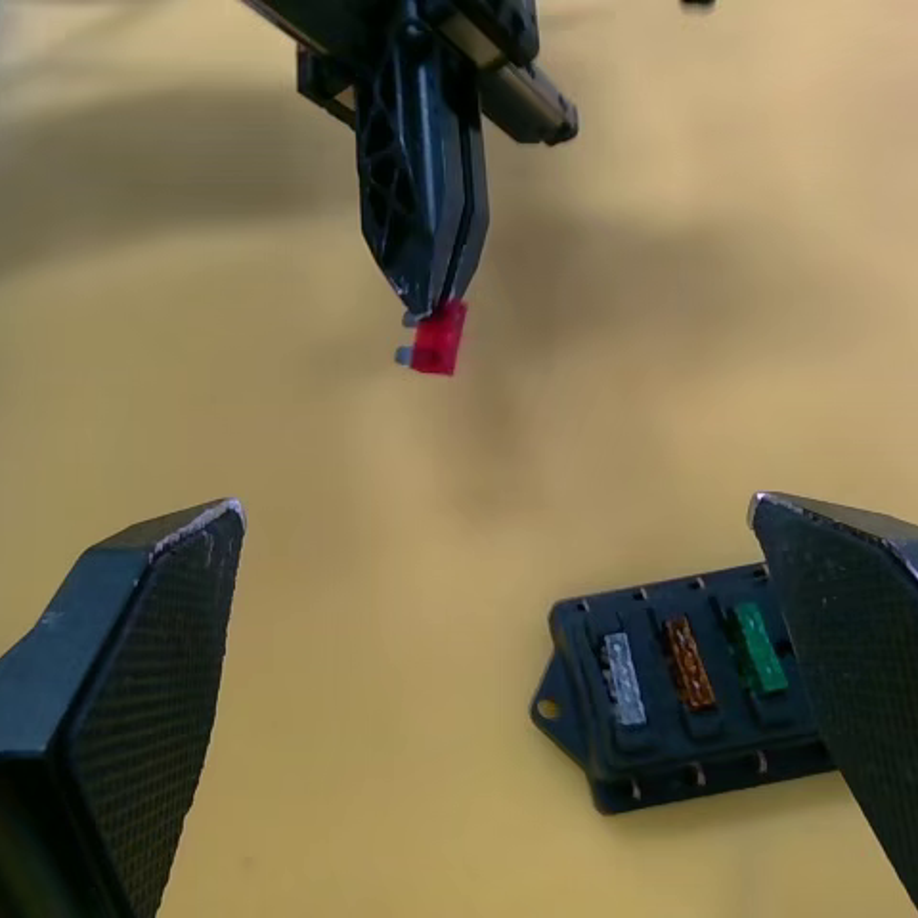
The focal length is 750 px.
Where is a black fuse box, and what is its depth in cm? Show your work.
Location: (693, 697)
Edges: (651, 584), (692, 796)
Size in pixels = sqrt((692 - 651)^2 + (796 - 584)^2) = 216 px
Physical size: about 5.1 cm
Distance from the camera = focal length * physical size / size in pixels = 750 * 5.1 / 216 = 17.7 cm
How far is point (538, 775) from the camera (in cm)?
18.1
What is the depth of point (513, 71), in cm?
20.3
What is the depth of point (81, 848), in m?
0.060
